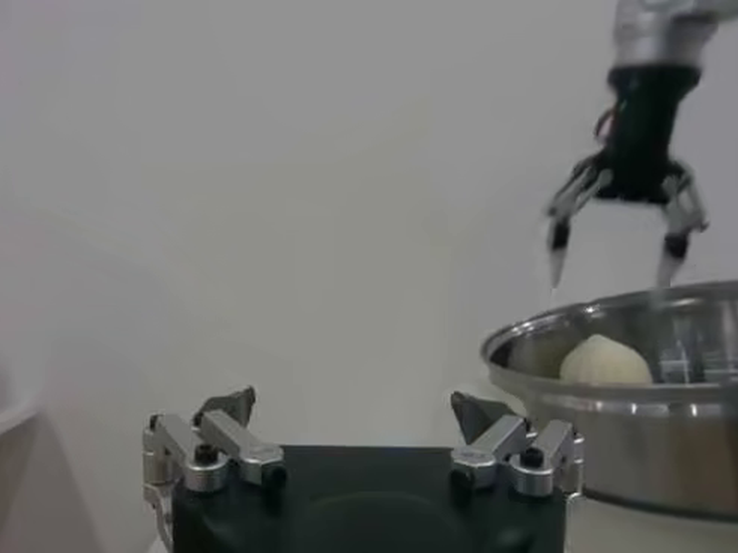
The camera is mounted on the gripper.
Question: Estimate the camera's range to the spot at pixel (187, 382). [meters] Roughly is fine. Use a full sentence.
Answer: The spot at pixel (187, 382) appears at a camera distance of 0.73 meters.

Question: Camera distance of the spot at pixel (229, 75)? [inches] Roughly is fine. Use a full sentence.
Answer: Seen from the camera, the spot at pixel (229, 75) lies at a depth of 27 inches.

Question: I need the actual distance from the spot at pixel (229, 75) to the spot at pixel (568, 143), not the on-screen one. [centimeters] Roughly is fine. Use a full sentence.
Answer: The distance separating the spot at pixel (229, 75) and the spot at pixel (568, 143) is roughly 49 centimeters.

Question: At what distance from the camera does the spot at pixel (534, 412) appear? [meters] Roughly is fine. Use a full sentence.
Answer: The range from the camera to the spot at pixel (534, 412) is 0.34 meters.

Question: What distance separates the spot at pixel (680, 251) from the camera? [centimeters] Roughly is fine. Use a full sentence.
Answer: The estimated depth of the spot at pixel (680, 251) from the camera is 45 centimeters.

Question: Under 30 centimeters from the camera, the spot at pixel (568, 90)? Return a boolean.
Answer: false

